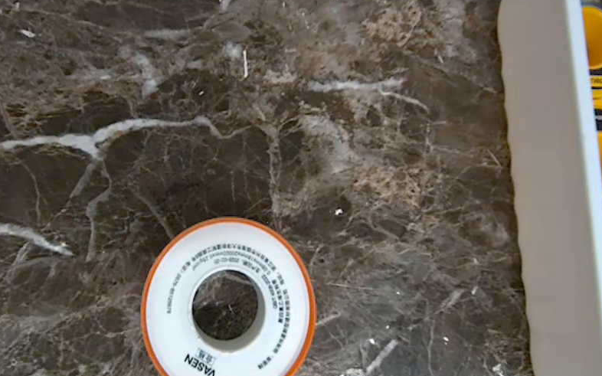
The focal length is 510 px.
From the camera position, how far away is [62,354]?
0.217m

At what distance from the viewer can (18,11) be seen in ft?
0.735

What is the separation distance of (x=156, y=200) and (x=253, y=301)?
62mm

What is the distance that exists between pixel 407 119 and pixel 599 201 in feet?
0.291

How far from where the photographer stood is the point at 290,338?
217 mm

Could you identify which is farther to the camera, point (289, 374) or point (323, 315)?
point (323, 315)

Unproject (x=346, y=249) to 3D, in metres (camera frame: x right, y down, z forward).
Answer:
(0.019, 0.027, 0.250)

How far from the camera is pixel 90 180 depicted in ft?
0.739

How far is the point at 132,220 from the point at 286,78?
0.319 ft

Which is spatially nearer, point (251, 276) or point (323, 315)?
point (251, 276)

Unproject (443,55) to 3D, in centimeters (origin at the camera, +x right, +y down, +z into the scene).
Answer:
(6.9, -6.3, 26.9)

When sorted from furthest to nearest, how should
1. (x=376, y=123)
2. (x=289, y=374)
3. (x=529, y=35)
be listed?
(x=376, y=123) → (x=529, y=35) → (x=289, y=374)

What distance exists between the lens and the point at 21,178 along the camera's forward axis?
0.218 metres

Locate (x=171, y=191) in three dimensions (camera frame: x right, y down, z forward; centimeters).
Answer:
(-6.1, 0.2, 23.3)

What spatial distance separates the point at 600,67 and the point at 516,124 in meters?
0.050

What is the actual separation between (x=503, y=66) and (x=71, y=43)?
208 mm

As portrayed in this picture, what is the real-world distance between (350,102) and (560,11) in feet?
0.298

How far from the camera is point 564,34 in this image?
8.23 inches

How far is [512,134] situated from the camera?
0.260 m

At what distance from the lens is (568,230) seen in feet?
0.709

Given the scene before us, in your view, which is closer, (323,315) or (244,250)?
(244,250)

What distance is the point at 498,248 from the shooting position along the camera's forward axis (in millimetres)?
266

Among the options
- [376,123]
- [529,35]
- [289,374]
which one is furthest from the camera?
[376,123]
